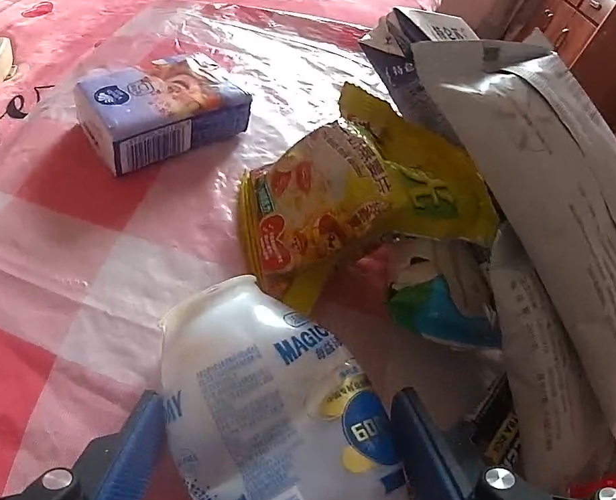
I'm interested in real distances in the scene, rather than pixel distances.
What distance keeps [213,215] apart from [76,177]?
0.215ft

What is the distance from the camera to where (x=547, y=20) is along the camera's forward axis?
1437 mm

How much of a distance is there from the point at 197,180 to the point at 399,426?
13.2cm

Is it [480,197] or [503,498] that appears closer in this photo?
[503,498]

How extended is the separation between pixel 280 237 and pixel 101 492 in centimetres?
10.3

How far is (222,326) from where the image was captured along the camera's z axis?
0.110 meters

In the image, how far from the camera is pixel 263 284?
0.148 meters

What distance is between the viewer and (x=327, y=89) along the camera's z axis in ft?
0.832

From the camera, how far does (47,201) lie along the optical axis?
0.485 ft

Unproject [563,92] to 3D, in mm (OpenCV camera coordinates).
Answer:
(89, -57, 116)

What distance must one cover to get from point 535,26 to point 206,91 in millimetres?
2085

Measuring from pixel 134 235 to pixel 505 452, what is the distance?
0.165 m

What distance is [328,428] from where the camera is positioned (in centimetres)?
9.5

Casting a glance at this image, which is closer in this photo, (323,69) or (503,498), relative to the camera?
(503,498)

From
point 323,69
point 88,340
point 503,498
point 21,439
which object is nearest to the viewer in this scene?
point 503,498

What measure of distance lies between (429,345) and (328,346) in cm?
7.0

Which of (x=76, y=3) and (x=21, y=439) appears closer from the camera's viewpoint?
(x=21, y=439)

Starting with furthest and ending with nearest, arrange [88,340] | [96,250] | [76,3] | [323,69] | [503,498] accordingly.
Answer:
1. [76,3]
2. [323,69]
3. [96,250]
4. [88,340]
5. [503,498]

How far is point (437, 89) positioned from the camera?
0.345 feet

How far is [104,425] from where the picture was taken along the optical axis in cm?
10.8

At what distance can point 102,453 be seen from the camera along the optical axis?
77mm

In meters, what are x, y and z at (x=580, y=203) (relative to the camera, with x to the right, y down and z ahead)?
(0.083, -0.016, 0.104)

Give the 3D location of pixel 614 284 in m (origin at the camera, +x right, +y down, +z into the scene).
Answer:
(0.099, 0.008, 0.104)
